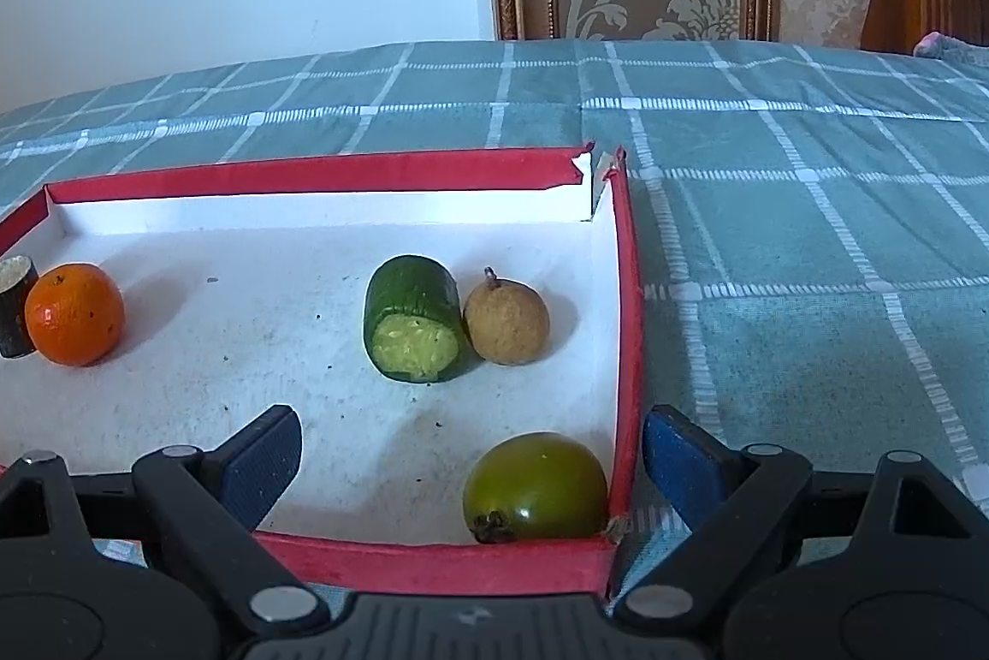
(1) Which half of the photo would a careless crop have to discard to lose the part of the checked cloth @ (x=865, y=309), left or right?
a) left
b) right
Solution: b
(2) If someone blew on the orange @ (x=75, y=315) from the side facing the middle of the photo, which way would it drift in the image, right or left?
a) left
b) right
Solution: a
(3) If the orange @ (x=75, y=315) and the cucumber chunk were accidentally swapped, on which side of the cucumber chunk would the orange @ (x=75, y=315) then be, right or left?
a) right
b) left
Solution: a
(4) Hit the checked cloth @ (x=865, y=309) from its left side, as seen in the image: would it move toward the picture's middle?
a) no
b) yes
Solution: a
